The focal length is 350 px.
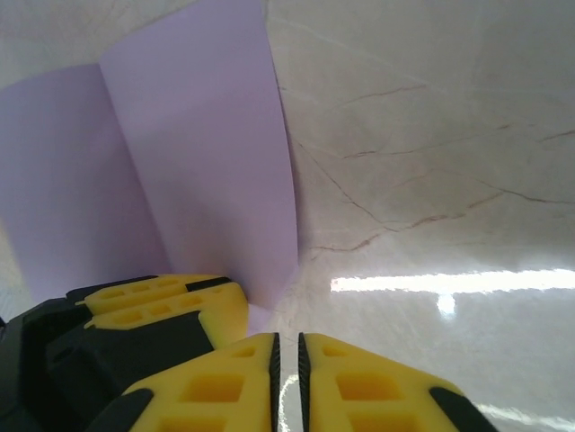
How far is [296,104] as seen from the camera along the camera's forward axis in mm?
119

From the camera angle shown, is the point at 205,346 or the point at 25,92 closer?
the point at 205,346

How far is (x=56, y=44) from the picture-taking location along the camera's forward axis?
179 millimetres

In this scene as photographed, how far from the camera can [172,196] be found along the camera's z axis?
0.172 meters

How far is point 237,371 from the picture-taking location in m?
0.070

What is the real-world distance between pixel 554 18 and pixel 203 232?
14.4 cm

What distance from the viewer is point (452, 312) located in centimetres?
11.6

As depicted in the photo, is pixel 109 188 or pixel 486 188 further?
pixel 109 188

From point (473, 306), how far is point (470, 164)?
46mm

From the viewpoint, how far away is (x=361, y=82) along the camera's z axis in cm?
10.5

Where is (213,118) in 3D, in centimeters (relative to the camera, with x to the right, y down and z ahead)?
(-2.8, -3.9, 14.1)

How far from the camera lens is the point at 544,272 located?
97mm

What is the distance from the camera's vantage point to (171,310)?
5.33 inches

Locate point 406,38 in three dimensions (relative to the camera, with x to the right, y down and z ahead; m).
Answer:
(0.033, -0.048, 0.095)

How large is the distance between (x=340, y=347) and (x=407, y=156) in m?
0.060

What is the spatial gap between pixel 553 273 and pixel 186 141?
139 millimetres

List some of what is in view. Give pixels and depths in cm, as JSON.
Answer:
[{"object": "paper", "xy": [207, 162], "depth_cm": 15.1}]

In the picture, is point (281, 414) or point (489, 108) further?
point (281, 414)
